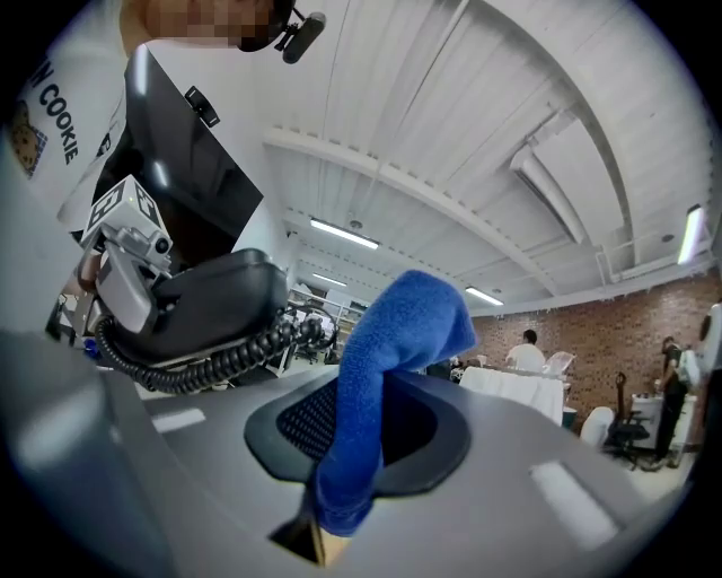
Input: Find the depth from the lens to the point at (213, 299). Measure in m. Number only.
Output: 0.08
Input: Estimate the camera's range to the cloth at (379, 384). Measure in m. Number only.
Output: 0.08
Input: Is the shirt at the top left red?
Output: No, it's white.
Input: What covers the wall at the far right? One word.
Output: Brick
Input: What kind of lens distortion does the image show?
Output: Strong fisheye distortion
